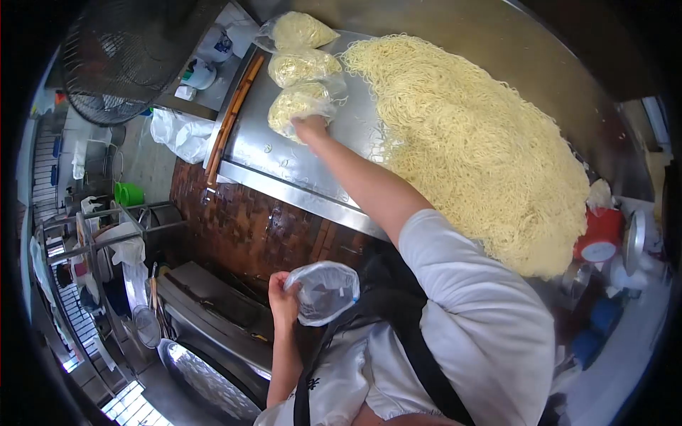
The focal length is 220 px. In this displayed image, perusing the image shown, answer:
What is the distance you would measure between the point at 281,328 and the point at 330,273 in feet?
0.554

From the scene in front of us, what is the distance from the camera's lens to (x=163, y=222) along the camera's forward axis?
1.740 m

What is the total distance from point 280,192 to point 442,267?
1.710 ft

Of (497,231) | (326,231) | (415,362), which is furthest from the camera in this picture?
(326,231)

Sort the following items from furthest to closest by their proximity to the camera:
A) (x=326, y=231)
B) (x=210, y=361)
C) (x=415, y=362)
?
(x=326, y=231) > (x=210, y=361) > (x=415, y=362)

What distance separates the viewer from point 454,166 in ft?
1.619

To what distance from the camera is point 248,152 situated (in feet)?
2.127

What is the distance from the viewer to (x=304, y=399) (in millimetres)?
210

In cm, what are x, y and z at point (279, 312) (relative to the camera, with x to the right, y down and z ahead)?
(-14.5, 20.8, 42.6)

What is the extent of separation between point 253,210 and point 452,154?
144.6cm

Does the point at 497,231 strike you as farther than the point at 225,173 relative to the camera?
No

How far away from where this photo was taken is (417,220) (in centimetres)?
31.1

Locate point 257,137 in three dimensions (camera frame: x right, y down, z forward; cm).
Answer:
(-28.9, -25.5, 64.3)

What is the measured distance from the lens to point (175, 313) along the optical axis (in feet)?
2.876

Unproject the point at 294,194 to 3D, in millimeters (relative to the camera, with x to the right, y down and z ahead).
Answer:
(-150, -63, 632)

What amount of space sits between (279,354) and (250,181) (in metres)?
0.506

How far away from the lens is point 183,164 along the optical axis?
1.551 metres

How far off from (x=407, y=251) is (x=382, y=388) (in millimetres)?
192

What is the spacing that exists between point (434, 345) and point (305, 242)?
1.413m

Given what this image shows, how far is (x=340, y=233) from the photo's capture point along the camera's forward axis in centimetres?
147.1

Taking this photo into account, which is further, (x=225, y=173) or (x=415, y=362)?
(x=225, y=173)

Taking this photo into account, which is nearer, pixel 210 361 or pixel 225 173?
pixel 225 173

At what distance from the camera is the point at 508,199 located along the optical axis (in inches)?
19.74
